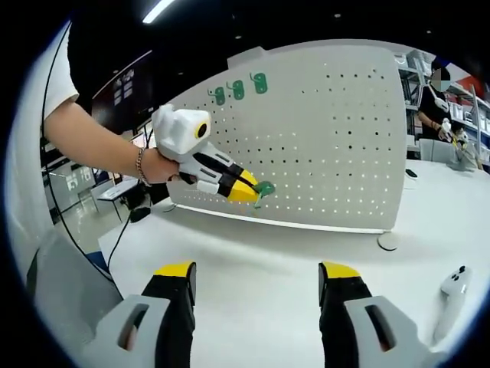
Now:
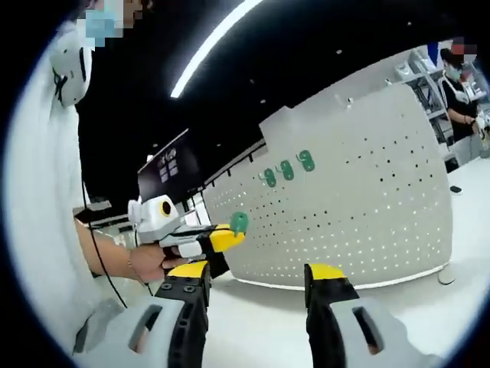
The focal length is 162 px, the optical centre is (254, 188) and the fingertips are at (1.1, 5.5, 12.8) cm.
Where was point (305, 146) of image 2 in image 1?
[263, 70]
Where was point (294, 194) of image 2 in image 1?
[240, 114]
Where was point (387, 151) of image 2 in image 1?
[349, 108]
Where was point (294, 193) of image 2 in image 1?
[241, 113]
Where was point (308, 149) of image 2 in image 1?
[265, 73]
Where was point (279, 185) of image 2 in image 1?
[228, 104]
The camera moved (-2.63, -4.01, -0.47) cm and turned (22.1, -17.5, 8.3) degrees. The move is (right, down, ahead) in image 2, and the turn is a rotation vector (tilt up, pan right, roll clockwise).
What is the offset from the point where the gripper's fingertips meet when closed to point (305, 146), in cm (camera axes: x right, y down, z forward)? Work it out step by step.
In image 1: (263, 70)
Lens distortion: too large to triangulate
Estimated depth ≈ 31.3 cm
Right of the camera ≈ 10.6 cm
Down from the camera ≈ -8.4 cm
Offset = (right, down, depth) - fingertips = (10.6, -8.4, 31.3) - (1.1, 5.5, 12.8) = (9.5, -13.9, 18.5) cm
Between the fingers? no
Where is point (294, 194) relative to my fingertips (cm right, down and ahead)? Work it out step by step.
In image 1: (240, 114)
Lens distortion: too large to triangulate
Estimated depth ≈ 35.0 cm
Right of the camera ≈ 8.9 cm
Down from the camera ≈ 1.4 cm
Offset = (right, down, depth) - fingertips = (8.9, 1.4, 35.0) - (1.1, 5.5, 12.8) = (7.8, -4.1, 22.2) cm
Between the fingers? no
